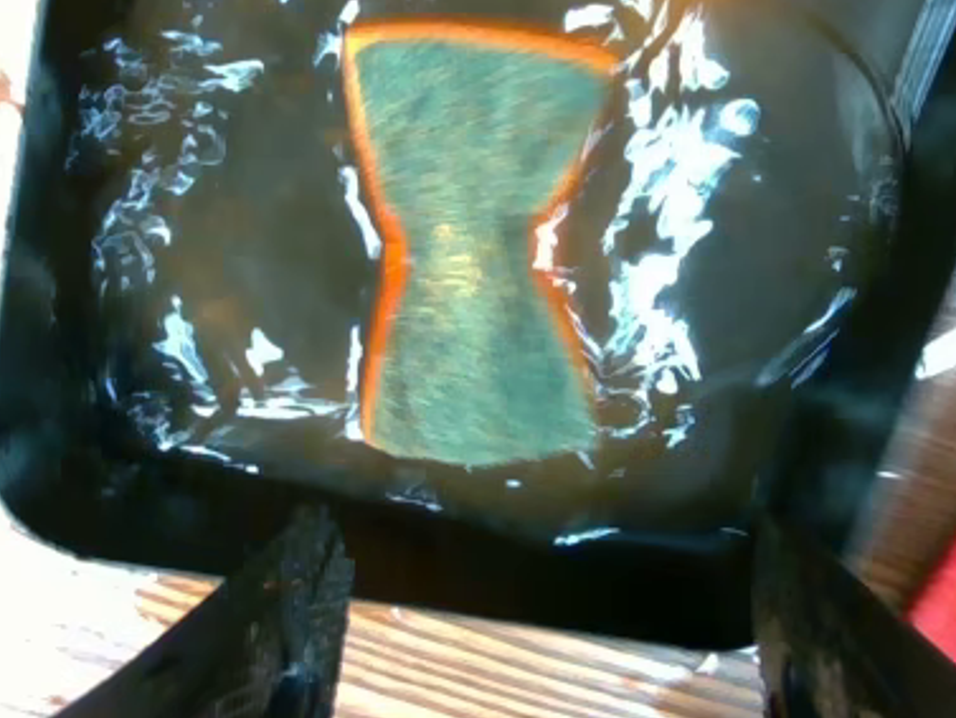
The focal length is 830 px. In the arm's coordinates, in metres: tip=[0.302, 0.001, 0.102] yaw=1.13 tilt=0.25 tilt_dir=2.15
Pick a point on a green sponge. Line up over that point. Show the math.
Green sponge: pixel (472, 97)
Going straight down, the gripper lands at: (493, 330)
Gap right in the picture ≈ -0.004 m
Gap up in the picture ≈ 0.049 m
Picture right, in the arm's axes = (cos(yaw), sin(yaw)) = (cos(1.13), sin(1.13)) = (0.427, 0.904)
Picture up, in the arm's axes = (-sin(yaw), cos(yaw)) = (-0.904, 0.427)
Move = gap right × picture right + gap up × picture up = -0.004 × (0.427, 0.904) + 0.049 × (-0.904, 0.427) = (-0.046, 0.017) m
Target = tip + move = (0.302, 0.001) + (-0.046, 0.017) = (0.256, 0.018) m
Length of the move = √((-0.046)² + 0.017²) = 0.049 m
Lined up before moving (within 0.02 m)? 0.049 ≥ 0.02, so no
